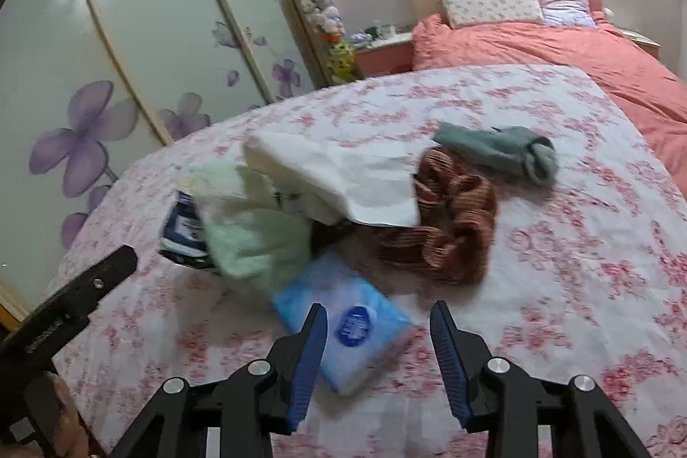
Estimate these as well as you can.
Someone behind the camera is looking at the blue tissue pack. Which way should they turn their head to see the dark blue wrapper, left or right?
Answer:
left
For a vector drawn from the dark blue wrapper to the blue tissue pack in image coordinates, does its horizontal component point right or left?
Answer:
right
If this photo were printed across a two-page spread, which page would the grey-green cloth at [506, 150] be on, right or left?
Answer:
right
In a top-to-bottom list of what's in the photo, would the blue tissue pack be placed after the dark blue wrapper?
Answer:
yes
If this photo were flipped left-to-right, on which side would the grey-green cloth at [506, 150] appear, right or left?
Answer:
left
